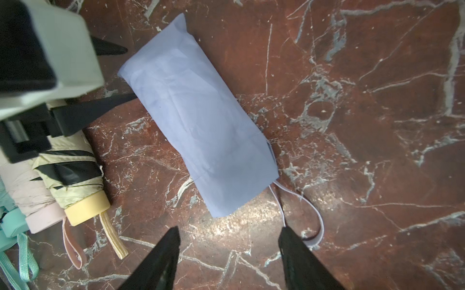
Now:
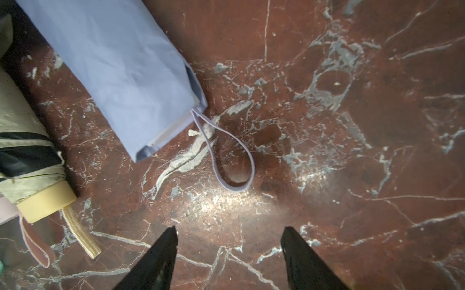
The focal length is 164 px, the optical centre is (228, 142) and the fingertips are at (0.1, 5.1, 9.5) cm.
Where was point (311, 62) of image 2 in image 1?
[302, 95]
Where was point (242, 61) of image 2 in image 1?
[248, 94]
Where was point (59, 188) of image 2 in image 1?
[98, 196]
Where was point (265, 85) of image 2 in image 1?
[267, 112]
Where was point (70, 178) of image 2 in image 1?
[107, 189]
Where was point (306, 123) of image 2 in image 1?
[301, 142]
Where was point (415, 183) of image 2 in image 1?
[397, 192]
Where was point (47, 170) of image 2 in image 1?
[91, 181]
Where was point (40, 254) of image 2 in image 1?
[74, 256]
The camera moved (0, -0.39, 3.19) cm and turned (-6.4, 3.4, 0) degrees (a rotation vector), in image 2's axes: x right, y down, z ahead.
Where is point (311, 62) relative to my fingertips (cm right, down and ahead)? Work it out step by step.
Same point in image 1: (302, 95)
Lens distortion: small
Corrected for the turn = (302, 95) rotated by (6.4, -3.4, 0) degrees = (293, 76)
Shift in x = 293 − 311 = -18 px
Pixels from centre = 293 − 228 = 65 px
Depth = (focal length × move right − pixels from centre × move ahead) ÷ shift = (164 × 0 − 65 × 3.19) ÷ (-18) = (0 − 207.35) ÷ (-18) = -207.35 ÷ (-18) = 11.5 cm
Right of the camera ≈ 5.8 cm
Down from the camera ≈ -5.3 cm
From the fingertips = (right, down, depth) − fingertips = (5.8, -5.3, 11.5) − (0.1, 5.1, 9.5) = (5.7, -10.4, 2.0) cm
Would closing now pinch that exact spot? no
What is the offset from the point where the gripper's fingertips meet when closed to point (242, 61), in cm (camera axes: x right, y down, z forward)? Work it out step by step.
Same point in image 1: (248, 94)
Lens distortion: small, but non-square pixels can throw off triangulation
Estimated depth ≈ 12.5 cm
Right of the camera ≈ 1.0 cm
Down from the camera ≈ -5.8 cm
From the fingertips = (right, down, depth) − fingertips = (1.0, -5.8, 12.5) − (0.1, 5.1, 9.5) = (0.9, -10.9, 3.0) cm
Would closing now pinch that exact spot? no
